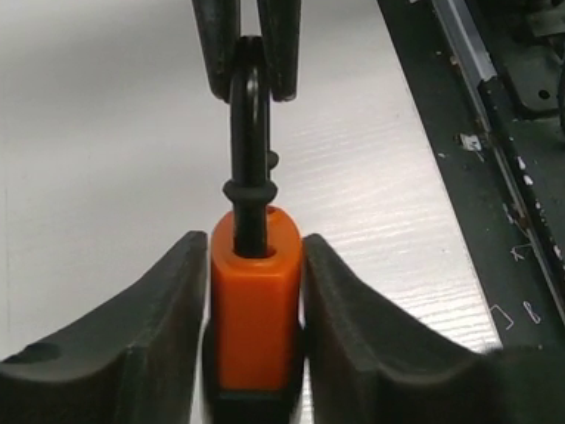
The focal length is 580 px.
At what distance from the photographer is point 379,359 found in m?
0.07

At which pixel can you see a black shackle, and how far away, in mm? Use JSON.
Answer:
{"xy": [248, 127], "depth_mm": 109}

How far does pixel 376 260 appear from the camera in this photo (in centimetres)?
30.3

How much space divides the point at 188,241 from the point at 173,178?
0.18m

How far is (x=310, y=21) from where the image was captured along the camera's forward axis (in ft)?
1.17

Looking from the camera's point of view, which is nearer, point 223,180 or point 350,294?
point 350,294

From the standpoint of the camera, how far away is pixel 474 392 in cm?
3.6

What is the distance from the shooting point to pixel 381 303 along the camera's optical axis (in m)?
0.10

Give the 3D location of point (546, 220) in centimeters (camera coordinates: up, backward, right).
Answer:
(-0.4, -31.0, 14.0)

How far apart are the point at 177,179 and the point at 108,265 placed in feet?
0.19

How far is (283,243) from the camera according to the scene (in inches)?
4.67

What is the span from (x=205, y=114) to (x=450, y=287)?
0.540 feet

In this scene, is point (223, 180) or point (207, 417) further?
point (223, 180)

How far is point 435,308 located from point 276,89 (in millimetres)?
211

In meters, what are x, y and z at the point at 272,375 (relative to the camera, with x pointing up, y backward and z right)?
(-0.032, -0.115, -0.002)

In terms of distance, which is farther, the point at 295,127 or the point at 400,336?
the point at 295,127

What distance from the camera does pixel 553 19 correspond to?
1.108ft

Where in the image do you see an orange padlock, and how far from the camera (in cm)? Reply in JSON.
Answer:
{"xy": [255, 305], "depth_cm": 11.1}

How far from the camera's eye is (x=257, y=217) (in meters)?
0.11
